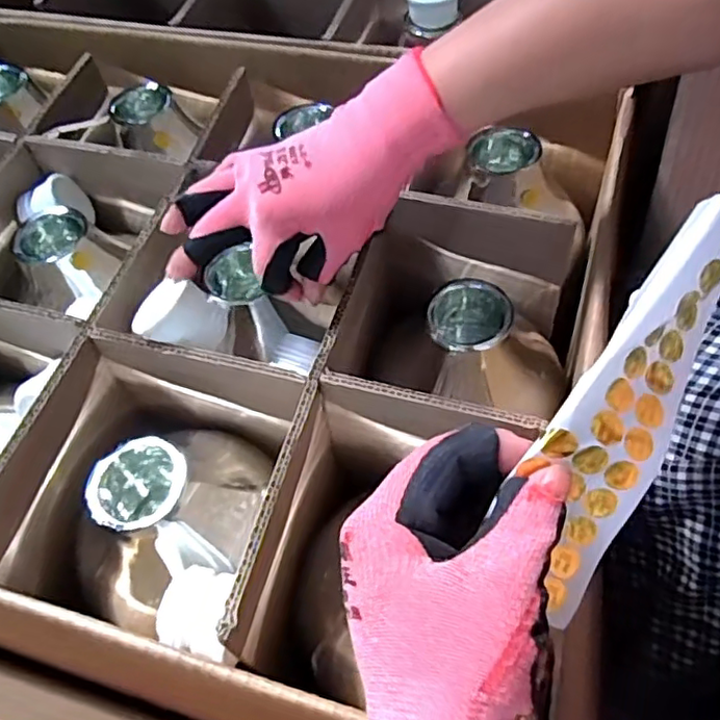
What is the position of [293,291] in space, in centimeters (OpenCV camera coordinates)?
(-3.8, -4.0, 37.1)

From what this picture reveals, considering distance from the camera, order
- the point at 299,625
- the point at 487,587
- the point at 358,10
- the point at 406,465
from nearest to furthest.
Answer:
the point at 487,587, the point at 406,465, the point at 299,625, the point at 358,10

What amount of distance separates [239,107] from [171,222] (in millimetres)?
198

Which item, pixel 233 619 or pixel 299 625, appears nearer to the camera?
pixel 233 619

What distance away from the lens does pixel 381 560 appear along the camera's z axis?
20.0cm

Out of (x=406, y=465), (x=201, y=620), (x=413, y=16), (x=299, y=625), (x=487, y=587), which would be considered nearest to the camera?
(x=487, y=587)

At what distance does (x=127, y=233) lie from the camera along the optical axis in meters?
0.526

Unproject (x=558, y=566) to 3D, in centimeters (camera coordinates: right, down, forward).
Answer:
(7.4, 7.7, 23.5)

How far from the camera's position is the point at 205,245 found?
347 mm

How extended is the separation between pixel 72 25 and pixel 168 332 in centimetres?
36.9

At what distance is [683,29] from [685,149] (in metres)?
0.207

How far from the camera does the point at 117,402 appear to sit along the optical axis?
41.1cm

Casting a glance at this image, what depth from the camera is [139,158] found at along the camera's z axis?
461mm

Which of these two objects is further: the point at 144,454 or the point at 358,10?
the point at 358,10

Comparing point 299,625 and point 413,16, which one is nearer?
point 299,625

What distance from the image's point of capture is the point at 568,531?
0.234m

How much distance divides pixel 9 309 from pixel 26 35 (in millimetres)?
338

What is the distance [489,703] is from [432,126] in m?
0.241

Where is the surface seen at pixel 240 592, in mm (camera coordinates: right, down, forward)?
(-53, 104, 284)

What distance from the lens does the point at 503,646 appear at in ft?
0.598

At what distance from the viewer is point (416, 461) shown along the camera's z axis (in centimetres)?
21.3

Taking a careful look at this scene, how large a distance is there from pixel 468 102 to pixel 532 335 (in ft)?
0.578

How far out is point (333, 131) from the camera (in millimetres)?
318
